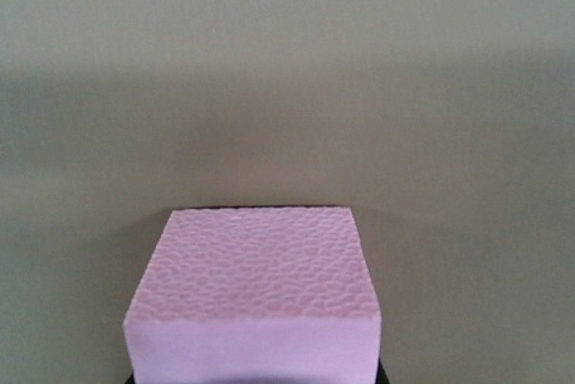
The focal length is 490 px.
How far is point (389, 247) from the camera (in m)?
0.172
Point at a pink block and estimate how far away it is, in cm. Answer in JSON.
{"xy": [254, 320], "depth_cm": 10.6}
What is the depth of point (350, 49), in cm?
14.3
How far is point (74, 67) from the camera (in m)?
0.146
